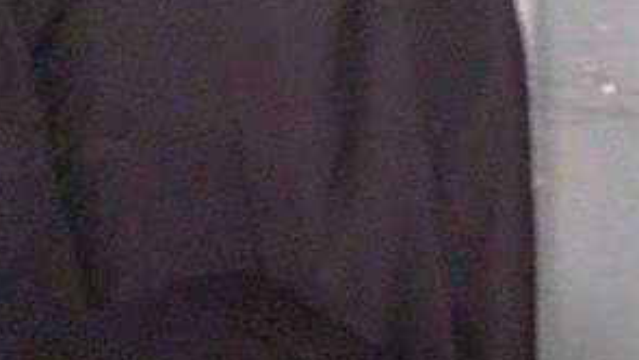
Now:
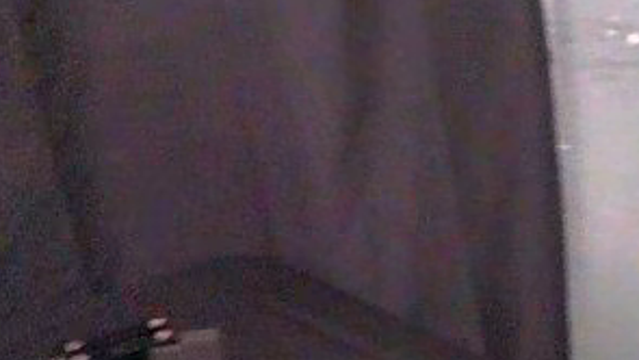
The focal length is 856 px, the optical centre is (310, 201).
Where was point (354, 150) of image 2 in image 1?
[340, 176]
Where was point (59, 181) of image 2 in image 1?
[61, 201]
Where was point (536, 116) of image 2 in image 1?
[514, 151]
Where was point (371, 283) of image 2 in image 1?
[351, 299]
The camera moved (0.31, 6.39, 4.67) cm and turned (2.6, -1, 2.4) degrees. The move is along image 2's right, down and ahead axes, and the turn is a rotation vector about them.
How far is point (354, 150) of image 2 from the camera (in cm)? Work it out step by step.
Match in image 1: (340, 176)
Lens distortion: small
With the camera's turn undone = (340, 176) rotated by (-2.6, 1, -2.4) degrees = (355, 213)
Parallax in y = 213 - 150 = 63 px
Pixels from centre = 213 - 201 = 12 px
Depth = (focal length * move down - pixels from centre * move ahead) / parallax = (856 * 6.39 - 12 * 4.67) / 63 = (5469.84 - 56.04) / 63 = 5413.8 / 63 = 85.9 cm
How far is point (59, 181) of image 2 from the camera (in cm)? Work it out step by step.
Match in image 1: (61, 201)
Lens distortion: small
With the camera's turn undone = (61, 201) rotated by (-2.6, 1, -2.4) degrees = (78, 250)
Parallax in y = 250 - 181 = 69 px
Pixels from centre = 250 - 201 = 49 px
Depth = (focal length * move down - pixels from centre * move ahead) / parallax = (856 * 6.39 - 49 * 4.67) / 69 = (5469.84 - 228.83) / 69 = 5241.01 / 69 = 76.0 cm
